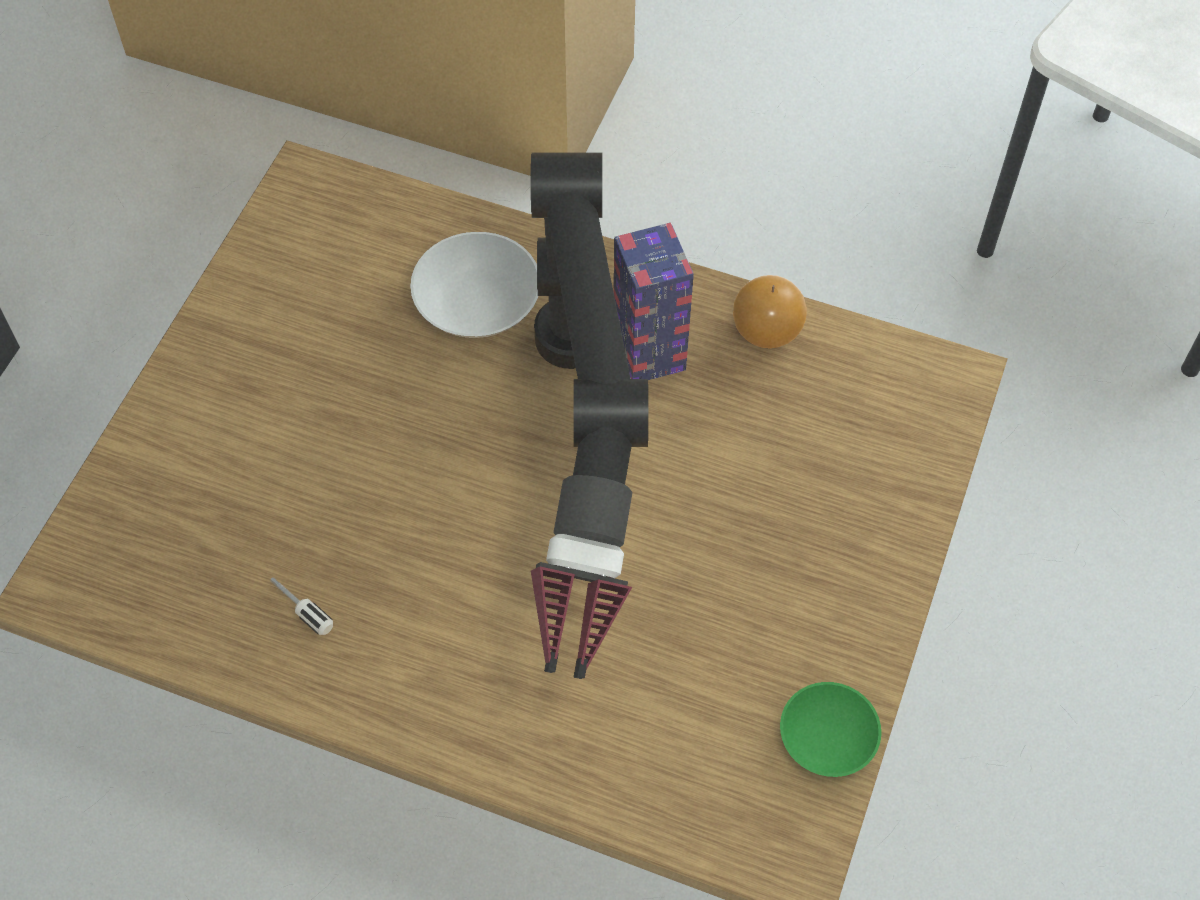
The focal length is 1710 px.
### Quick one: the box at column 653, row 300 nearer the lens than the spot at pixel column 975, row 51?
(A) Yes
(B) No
A

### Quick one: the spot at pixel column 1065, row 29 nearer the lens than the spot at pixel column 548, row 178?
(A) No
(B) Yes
A

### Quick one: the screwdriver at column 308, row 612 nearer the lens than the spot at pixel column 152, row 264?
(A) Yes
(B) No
A

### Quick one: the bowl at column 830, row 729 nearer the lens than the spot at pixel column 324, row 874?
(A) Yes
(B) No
A

